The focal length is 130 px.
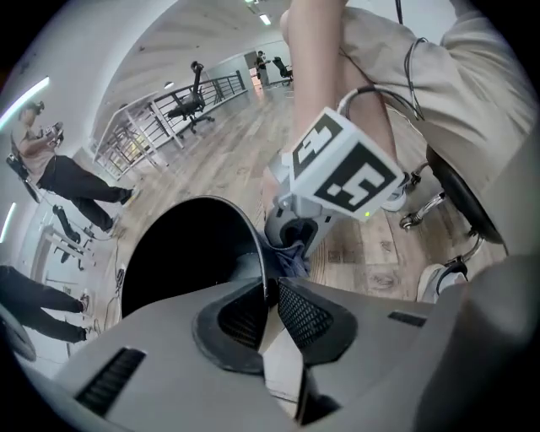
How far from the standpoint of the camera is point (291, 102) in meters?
1.224

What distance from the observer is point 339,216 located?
15.6 centimetres

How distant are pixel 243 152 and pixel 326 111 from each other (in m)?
0.735

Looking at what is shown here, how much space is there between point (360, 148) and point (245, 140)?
947mm

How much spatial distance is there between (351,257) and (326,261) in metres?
0.068

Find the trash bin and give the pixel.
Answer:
(186,254)

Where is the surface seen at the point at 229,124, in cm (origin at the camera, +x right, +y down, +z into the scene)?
(-47.8, -105.5, 123.6)

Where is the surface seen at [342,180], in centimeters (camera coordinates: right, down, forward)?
(5.1, -2.6, 8.3)

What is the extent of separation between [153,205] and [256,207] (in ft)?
2.764

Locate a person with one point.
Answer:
[63, 173]

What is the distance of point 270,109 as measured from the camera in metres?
1.201

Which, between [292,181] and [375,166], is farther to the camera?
[292,181]

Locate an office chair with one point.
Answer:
[187, 105]

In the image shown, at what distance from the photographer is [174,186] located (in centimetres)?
77.6

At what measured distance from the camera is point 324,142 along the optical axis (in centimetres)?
7.8

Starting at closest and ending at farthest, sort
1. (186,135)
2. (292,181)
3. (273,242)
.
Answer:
(292,181) → (273,242) → (186,135)

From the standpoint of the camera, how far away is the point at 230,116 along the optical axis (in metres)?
1.474

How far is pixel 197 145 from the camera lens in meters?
1.142

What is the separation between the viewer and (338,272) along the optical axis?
0.281 meters

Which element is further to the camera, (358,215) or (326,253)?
(326,253)
